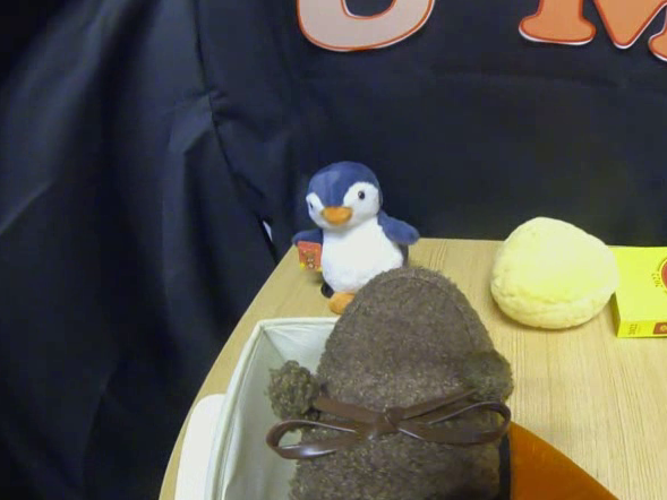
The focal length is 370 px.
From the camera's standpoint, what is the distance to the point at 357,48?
61.8 centimetres

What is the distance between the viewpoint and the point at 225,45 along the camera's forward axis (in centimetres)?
74.6

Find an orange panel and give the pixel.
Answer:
(555, 486)

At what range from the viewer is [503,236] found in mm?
699

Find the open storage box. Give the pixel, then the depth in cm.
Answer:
(238, 441), 24.1 cm

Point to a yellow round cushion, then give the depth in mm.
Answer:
(552, 272), 364 mm

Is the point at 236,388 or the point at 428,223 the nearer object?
the point at 236,388

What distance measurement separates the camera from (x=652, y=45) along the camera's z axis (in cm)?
33.5

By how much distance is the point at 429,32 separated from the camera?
0.530 meters

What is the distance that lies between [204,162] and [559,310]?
85.1cm

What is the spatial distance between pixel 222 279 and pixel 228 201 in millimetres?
239

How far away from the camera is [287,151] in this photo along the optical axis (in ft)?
2.909

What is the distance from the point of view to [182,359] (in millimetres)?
944

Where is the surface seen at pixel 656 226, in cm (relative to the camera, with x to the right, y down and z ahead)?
(59.6, -6.5, 50.8)

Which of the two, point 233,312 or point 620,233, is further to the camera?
point 233,312

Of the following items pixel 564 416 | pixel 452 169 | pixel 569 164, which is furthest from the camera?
pixel 452 169

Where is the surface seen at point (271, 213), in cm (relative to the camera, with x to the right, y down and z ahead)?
(-16.8, -10.8, 96.9)

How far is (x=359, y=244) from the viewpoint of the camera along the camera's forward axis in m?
0.506

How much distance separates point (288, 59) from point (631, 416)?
93.0cm

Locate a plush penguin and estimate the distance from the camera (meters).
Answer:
(351, 232), 0.505 meters

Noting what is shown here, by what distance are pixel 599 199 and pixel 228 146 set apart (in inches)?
33.26

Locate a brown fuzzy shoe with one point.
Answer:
(402, 385)
